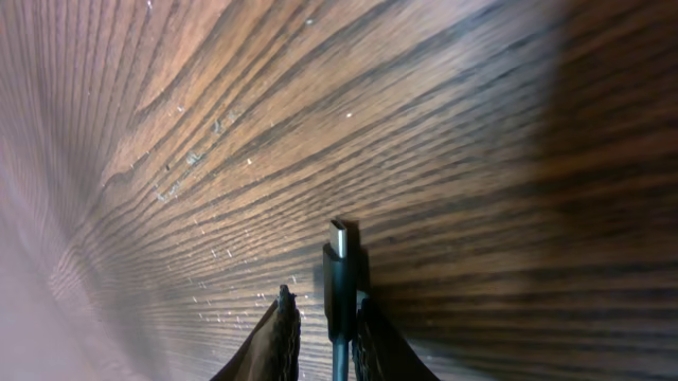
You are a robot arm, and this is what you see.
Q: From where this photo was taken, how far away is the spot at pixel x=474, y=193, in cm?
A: 6.5 cm
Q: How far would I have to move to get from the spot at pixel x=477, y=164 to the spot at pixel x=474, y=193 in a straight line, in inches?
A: 0.2 in
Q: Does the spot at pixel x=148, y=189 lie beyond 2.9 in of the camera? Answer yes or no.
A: yes
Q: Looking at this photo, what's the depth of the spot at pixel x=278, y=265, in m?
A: 0.117 m
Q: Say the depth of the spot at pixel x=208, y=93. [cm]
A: 10.3 cm
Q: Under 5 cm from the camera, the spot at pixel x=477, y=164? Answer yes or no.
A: no
